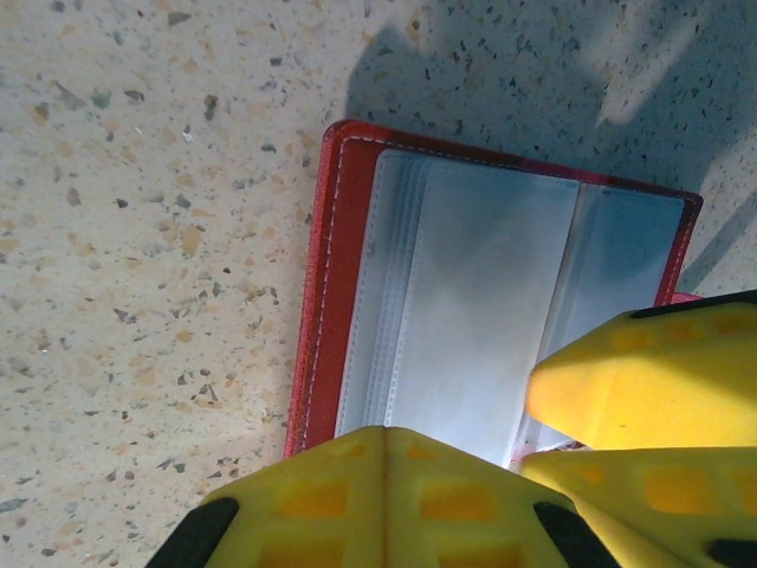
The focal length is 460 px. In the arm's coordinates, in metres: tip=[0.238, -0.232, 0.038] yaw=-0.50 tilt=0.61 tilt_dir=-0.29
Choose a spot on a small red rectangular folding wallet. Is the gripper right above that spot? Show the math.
Small red rectangular folding wallet: at (464, 260)
Spot straight below the gripper: (340, 407)
Gap right in the image ~ 0.032 m
Gap up in the image ~ 0.031 m
Image right, in the arm's axes = (cos(yaw), sin(yaw)) = (cos(-0.50), sin(-0.50)) = (0.878, -0.479)
Image up, in the arm's axes = (-sin(yaw), cos(yaw)) = (0.479, 0.878)
Move = gap right * image right + gap up * image up = 0.032 * (0.878, -0.479) + 0.031 * (0.479, 0.878) = (0.043, 0.012) m
Goal = tip + move = (0.238, -0.232) + (0.043, 0.012) = (0.281, -0.220) m
Length of the move = sqrt(0.043**2 + 0.012**2) = 0.045 m
Lined up (within 0.02 m)? 0.045 >= 0.02, so no
